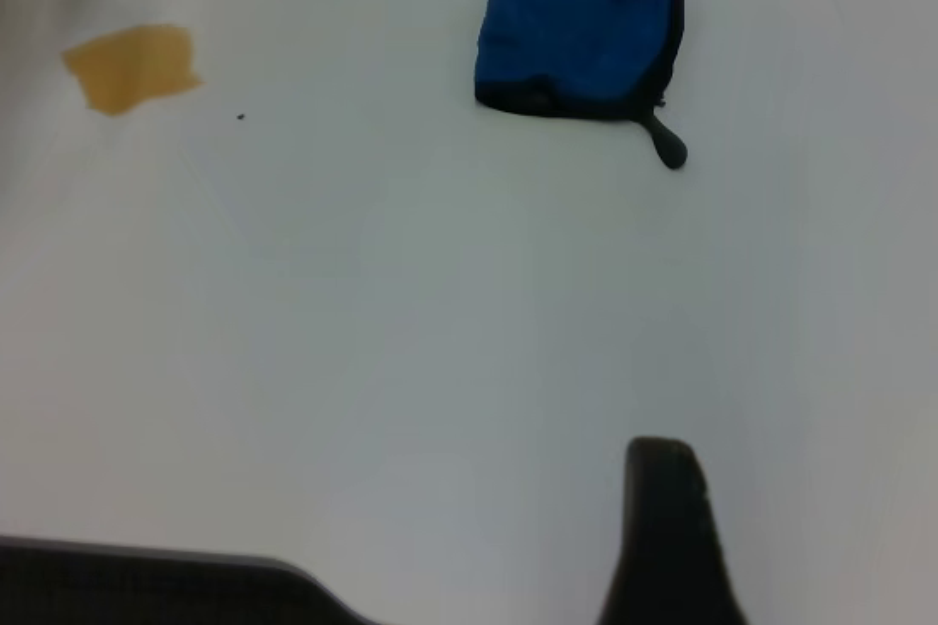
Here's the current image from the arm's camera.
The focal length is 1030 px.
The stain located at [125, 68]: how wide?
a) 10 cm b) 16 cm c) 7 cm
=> c)
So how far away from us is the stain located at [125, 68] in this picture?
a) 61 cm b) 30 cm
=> a)
